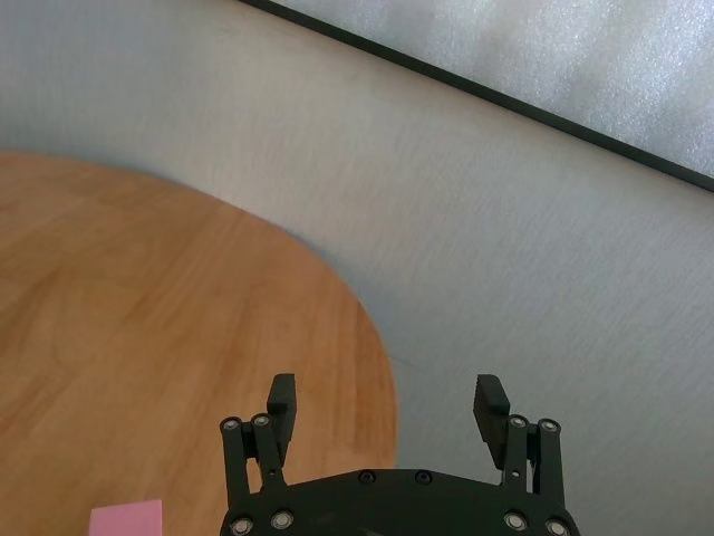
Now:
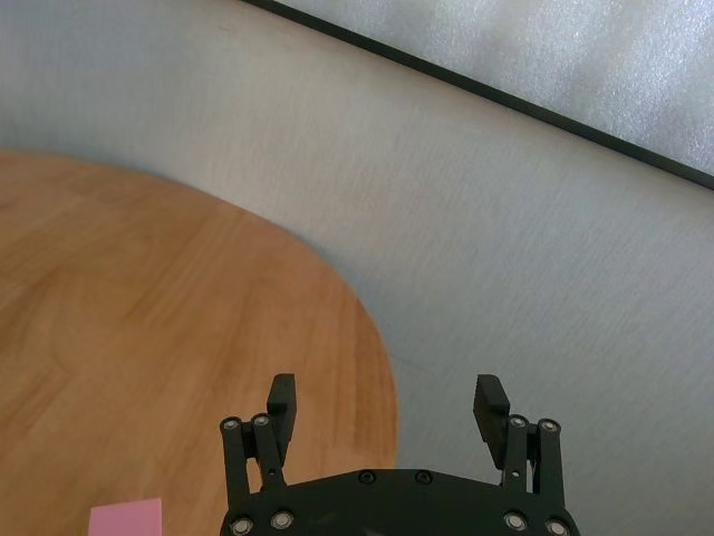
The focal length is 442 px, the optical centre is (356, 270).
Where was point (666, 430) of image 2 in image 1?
[666, 431]
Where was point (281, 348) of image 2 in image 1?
[281, 350]
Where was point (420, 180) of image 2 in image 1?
[420, 181]
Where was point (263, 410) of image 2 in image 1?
[263, 410]
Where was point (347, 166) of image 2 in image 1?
[347, 168]
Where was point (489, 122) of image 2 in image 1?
[489, 123]
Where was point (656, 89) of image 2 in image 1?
[655, 92]
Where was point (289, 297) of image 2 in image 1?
[289, 298]
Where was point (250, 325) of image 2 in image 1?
[250, 326]
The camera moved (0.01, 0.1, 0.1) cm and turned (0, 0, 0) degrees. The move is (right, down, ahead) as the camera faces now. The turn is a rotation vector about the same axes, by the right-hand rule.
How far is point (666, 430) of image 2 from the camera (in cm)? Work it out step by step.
Match in image 1: (666, 431)
Lens distortion: small
Corrected for the turn = (666, 431) rotated by (0, 0, 0) degrees = (666, 431)
Shift in y = 431 - 430 = 1 px, too small to triangulate
Depth ~ 56.4 cm
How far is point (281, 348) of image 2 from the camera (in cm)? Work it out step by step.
Match in image 1: (281, 350)
Lens distortion: small
Corrected for the turn = (281, 350) rotated by (0, 0, 0) degrees = (281, 350)
Shift in y = 350 - 348 = 2 px, too small to triangulate
Depth ~ 38.3 cm
